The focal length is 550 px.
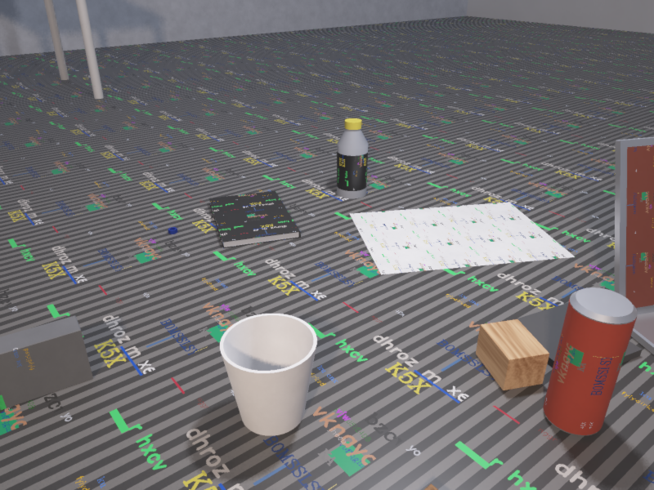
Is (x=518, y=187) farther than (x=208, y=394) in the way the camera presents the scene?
Yes

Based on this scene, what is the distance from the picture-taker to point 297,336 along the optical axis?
531 millimetres

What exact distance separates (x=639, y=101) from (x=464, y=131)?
2.312 feet

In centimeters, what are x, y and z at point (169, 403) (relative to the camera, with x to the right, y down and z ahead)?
(-15.7, 15.8, 54.7)

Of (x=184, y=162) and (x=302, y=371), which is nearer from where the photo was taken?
(x=302, y=371)

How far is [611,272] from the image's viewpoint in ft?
2.550

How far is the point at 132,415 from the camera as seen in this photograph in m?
0.533

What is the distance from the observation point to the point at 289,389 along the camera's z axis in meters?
0.479

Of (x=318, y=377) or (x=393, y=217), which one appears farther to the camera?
(x=393, y=217)

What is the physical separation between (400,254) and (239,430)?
0.397 metres

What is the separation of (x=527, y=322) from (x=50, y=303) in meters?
0.596

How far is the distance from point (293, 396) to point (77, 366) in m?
0.238

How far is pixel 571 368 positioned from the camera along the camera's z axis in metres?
0.482

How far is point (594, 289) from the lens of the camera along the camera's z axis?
0.486m

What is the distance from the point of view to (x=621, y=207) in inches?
25.09

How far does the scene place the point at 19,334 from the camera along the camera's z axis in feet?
1.778

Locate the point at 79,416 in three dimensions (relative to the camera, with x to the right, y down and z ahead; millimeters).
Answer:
(-239, 166, 531)
